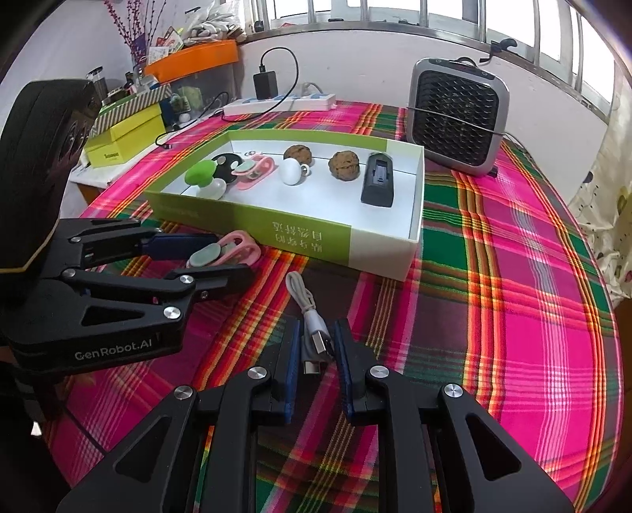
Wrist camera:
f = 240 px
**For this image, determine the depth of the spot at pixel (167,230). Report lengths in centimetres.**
about 19.9 cm

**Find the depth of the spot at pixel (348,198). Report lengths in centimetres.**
about 20.3 cm

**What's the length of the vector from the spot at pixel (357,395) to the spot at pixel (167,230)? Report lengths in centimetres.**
about 21.4 cm

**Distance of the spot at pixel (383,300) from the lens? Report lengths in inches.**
about 5.5 in

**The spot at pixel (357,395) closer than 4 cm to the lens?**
no

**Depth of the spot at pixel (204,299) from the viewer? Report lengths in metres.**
about 0.115 m

